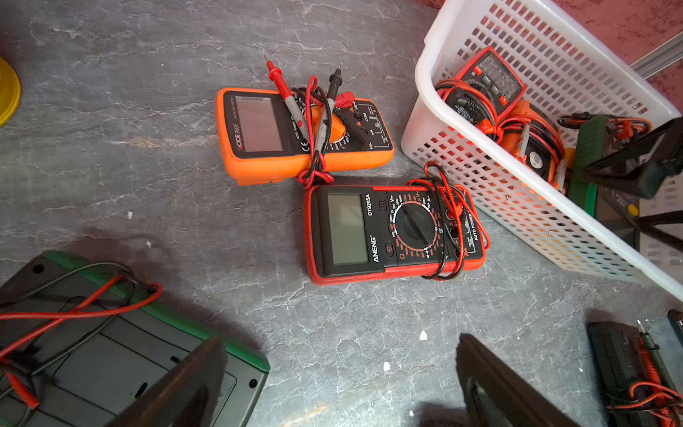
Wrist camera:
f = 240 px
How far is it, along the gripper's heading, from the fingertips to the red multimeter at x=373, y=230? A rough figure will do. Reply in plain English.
Depth-wise, along the approach, the red multimeter at x=373, y=230 lies in front of the fingers by 5 inches.
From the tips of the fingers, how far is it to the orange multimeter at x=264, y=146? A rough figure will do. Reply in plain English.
The distance from the fingertips to the orange multimeter at x=264, y=146 is 6 inches.
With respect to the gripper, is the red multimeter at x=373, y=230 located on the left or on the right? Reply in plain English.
To reach the red multimeter at x=373, y=230, the hand has to go right.
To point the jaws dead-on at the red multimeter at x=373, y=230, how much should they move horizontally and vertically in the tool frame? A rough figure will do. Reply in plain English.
Aligning the claw with the red multimeter at x=373, y=230 in the end effector's frame takes 1 inch to the right and 1 inch down.
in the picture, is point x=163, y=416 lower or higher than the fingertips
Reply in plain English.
Point x=163, y=416 is lower in the picture.
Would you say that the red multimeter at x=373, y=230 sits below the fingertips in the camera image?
No.
